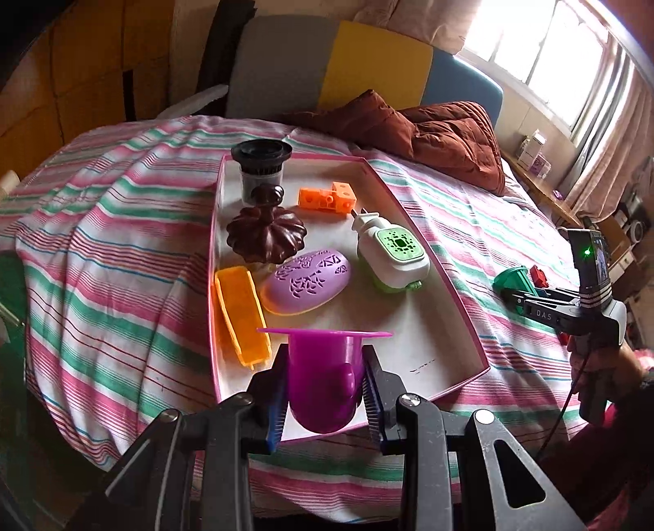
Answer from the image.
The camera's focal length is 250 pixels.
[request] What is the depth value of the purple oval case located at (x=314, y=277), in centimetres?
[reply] About 17.4cm.
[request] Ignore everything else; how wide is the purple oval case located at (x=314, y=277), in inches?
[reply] My estimate is 1.5in.
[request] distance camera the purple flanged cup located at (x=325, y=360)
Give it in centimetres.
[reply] About 8.7cm.
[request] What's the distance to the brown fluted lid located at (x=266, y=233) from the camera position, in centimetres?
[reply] I'd say 17.9cm.
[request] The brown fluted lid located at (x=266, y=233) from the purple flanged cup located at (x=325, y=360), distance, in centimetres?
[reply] About 12.0cm, straight-line.
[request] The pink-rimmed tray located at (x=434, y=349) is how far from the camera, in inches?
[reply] Roughly 7.4in from the viewpoint.
